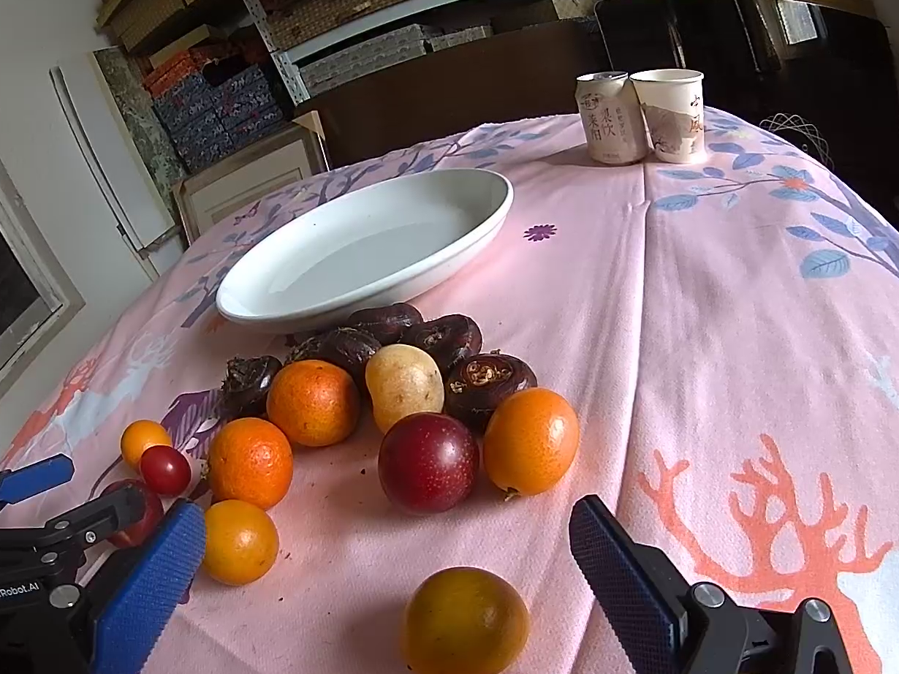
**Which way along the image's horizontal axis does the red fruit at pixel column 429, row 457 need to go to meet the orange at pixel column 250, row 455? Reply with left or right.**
left

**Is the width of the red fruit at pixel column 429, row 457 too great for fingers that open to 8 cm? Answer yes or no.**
no

